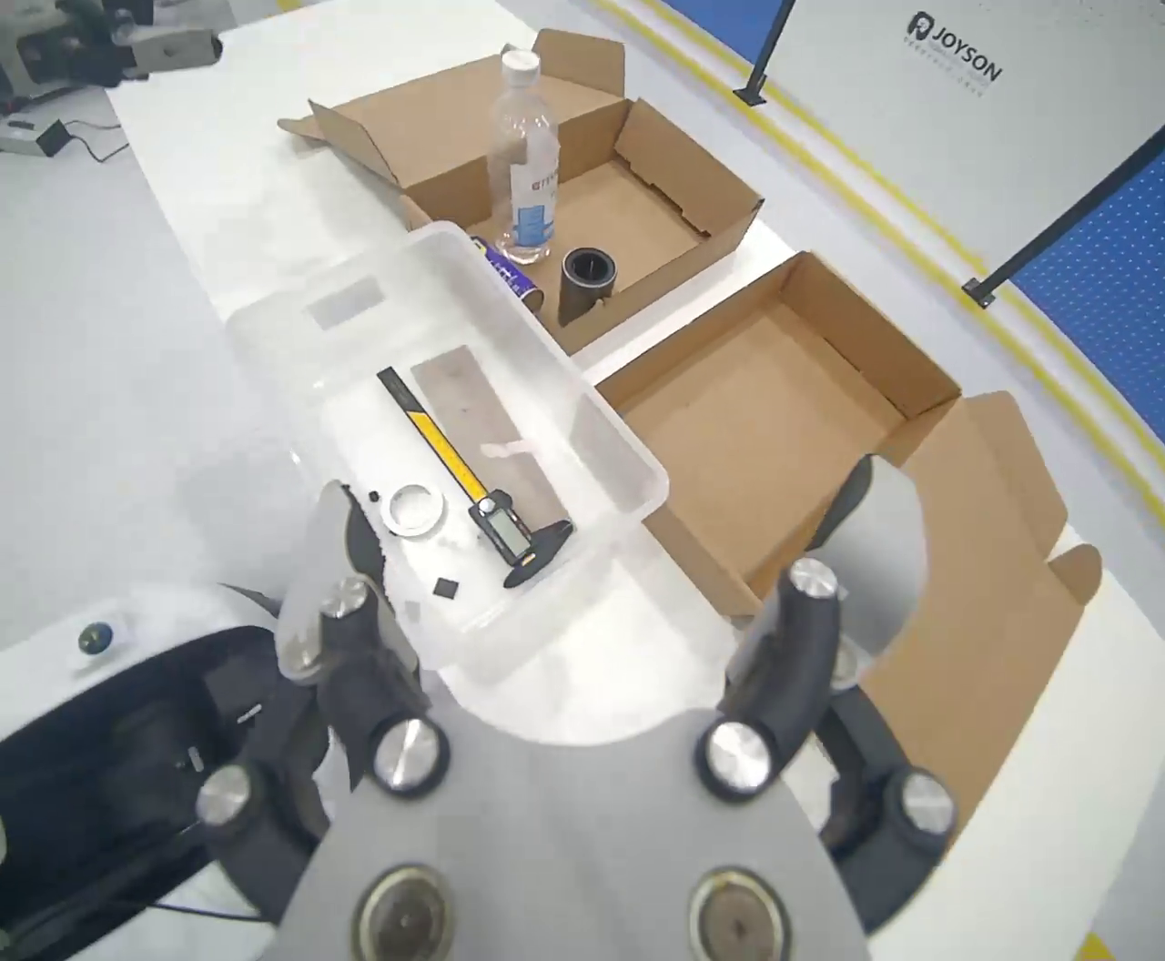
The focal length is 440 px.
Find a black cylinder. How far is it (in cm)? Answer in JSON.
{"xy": [588, 268], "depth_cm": 41.4}
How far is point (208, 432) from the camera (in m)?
1.070
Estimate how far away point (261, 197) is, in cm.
47.0
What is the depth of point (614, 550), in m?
0.375
